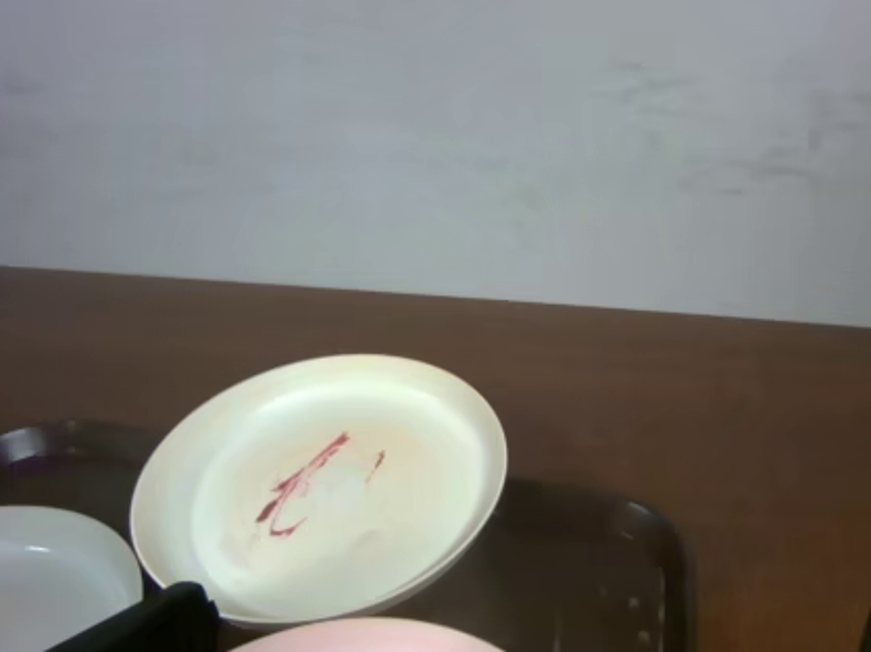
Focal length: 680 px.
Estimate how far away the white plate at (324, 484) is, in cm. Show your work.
Physical span: about 18.3 cm
Edges: (132, 524), (503, 455)
Span in the image = sqrt((503 - 132)^2 + (524 - 455)^2) = 377 px
Distance = focal length * physical span / span in the image = 680 * 18.3 / 377 = 33.0 cm
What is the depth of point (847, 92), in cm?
53.0
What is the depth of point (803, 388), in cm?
50.9
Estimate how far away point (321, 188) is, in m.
0.611
